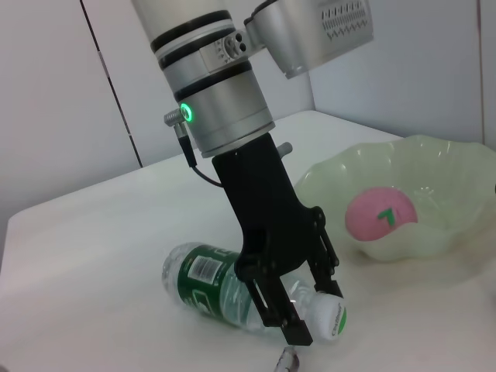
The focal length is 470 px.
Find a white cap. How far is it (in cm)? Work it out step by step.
Location: (331, 318)
Opposite edges: (321, 341), (332, 295)
Span in the image = √((332 - 321)² + (341 - 295)²) = 47 px
Actual span ≈ 3.6 cm
Depth = focal length × actual span / span in the image = 470 × 3.6 / 47 = 36.0 cm
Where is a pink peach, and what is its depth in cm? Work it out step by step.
Location: (380, 222)
Opposite edges: (345, 226), (408, 198)
Span in the image = √((408 - 345)² + (226 - 198)²) = 69 px
Actual span ≈ 6.5 cm
Depth = focal length × actual span / span in the image = 470 × 6.5 / 69 = 44.3 cm
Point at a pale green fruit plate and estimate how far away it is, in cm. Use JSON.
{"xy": [434, 160], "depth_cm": 54.1}
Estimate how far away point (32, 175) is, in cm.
82.8
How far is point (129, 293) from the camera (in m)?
0.508
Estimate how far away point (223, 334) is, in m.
0.414
